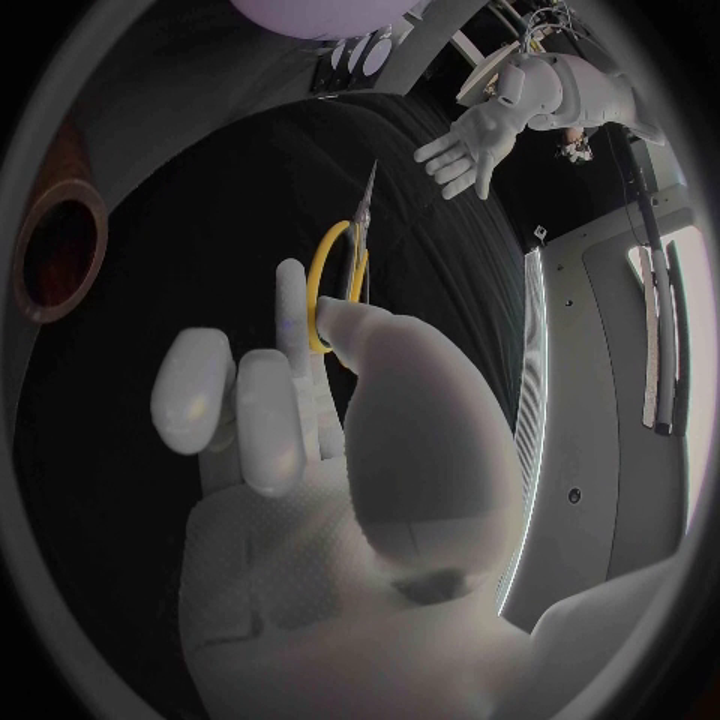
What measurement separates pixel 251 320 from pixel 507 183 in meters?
2.827

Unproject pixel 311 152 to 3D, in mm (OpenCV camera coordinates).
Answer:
(-171, -643, 616)

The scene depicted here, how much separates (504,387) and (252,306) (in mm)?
1454

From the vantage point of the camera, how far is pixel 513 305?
1.372 metres

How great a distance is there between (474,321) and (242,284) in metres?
1.096

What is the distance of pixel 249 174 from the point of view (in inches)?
19.69

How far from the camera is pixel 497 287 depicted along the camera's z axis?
1222 mm

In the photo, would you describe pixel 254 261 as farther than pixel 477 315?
No

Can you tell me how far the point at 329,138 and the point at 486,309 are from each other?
1.143 metres

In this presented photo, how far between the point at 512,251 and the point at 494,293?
2.943 feet

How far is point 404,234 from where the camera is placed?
31.03 inches

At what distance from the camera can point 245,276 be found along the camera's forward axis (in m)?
0.479

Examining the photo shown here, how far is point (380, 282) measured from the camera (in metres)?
0.696

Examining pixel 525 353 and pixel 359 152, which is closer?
pixel 359 152

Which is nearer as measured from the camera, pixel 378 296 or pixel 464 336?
pixel 378 296

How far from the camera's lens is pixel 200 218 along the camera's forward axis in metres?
0.421

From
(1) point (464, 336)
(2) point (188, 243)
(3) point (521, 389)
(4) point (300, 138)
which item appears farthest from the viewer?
(3) point (521, 389)

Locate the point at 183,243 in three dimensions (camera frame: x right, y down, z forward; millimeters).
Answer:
(-462, -249, 392)

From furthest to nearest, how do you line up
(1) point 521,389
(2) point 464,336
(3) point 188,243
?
(1) point 521,389
(2) point 464,336
(3) point 188,243

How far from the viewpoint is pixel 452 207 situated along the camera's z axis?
1035mm

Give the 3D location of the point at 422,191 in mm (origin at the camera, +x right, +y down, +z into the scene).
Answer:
(356, -717, 900)

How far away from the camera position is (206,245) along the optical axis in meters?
0.429

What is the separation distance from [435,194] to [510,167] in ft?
5.800
